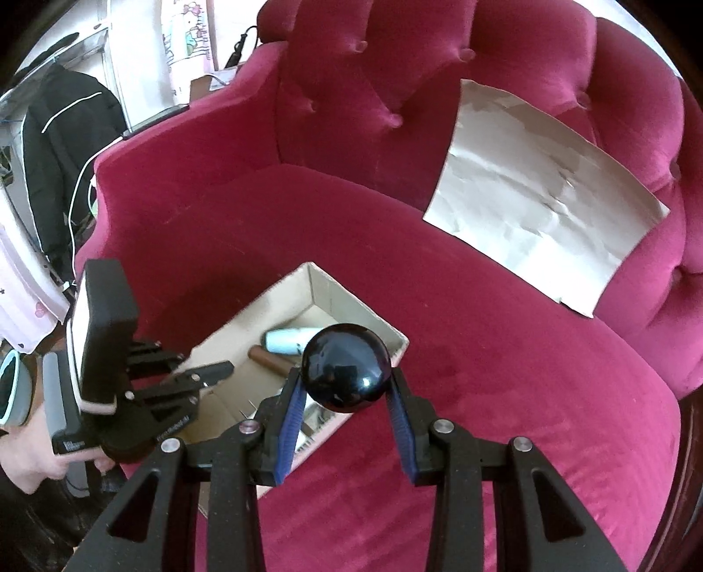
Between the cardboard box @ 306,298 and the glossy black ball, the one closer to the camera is the glossy black ball.
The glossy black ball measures 36 millimetres across.
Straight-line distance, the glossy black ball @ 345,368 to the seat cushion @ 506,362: 244 millimetres.
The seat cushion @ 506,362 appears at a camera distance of 259 millimetres.
